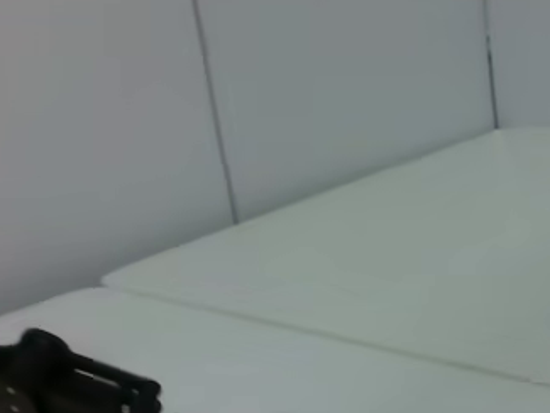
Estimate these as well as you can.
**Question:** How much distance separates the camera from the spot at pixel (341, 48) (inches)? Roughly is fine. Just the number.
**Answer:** 42

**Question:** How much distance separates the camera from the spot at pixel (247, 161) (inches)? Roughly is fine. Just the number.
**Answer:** 40

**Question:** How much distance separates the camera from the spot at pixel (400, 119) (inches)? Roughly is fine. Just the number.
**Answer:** 45

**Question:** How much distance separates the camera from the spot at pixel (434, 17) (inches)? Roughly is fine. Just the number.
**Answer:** 45

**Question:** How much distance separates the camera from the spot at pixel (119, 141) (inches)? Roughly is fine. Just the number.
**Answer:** 37

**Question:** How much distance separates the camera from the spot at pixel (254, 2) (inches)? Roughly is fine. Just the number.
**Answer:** 40

